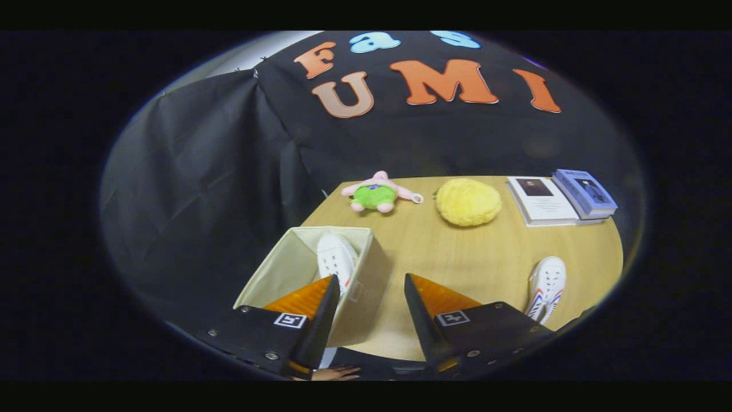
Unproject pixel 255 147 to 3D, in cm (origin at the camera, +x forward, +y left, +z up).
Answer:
(65.1, 50.0, 32.8)

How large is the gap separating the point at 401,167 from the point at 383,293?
597 mm

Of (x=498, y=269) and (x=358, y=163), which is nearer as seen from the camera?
(x=498, y=269)

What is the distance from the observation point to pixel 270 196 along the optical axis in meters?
0.766

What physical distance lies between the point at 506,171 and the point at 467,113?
29.4 centimetres

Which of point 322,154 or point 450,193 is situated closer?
point 450,193

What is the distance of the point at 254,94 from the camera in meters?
0.545

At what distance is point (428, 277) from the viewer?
1.153 feet

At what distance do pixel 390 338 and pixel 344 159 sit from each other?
31.85 inches

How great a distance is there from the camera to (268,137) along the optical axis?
2.293 ft

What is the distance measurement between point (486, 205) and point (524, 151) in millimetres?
386

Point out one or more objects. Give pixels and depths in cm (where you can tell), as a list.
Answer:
- storage box (269, 274): 30.2 cm
- white shoe (336, 257)
- blue book (584, 192)
- fluffy yellow cushion (469, 201): 38.0 cm
- white book (540, 200)

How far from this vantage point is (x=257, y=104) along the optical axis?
23.16 inches

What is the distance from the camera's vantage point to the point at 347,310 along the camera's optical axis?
0.217m

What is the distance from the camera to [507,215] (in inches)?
16.27

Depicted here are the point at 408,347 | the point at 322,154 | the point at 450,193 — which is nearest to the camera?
the point at 408,347

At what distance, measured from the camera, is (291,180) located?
2.728ft

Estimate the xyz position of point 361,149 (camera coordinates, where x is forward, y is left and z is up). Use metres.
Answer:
(0.768, 0.040, 0.317)
